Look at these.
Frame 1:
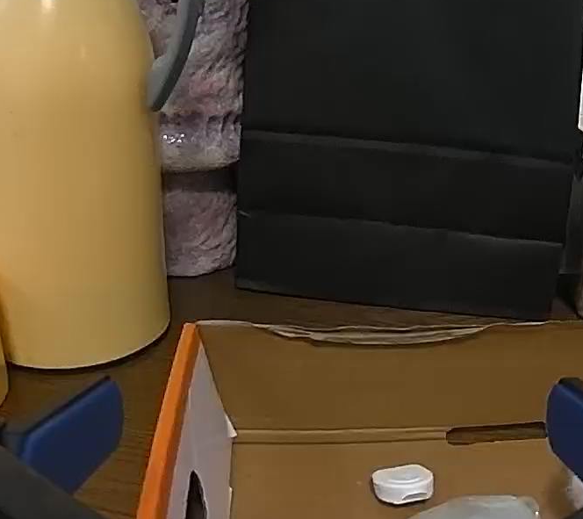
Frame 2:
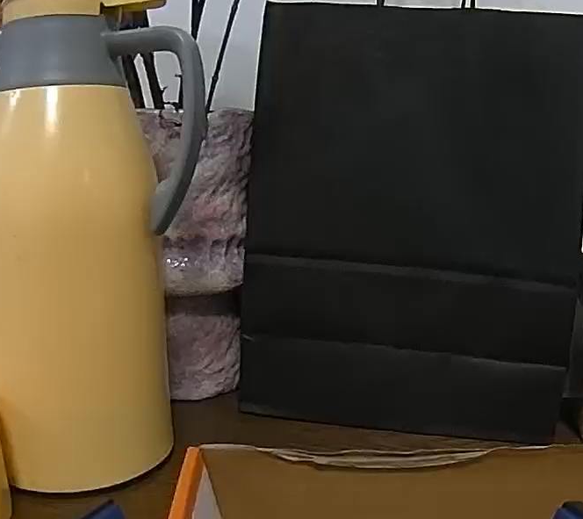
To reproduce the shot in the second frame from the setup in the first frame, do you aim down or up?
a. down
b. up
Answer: b.
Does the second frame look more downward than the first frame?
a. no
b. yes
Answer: a.
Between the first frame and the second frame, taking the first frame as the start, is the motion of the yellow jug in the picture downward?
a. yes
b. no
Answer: a.
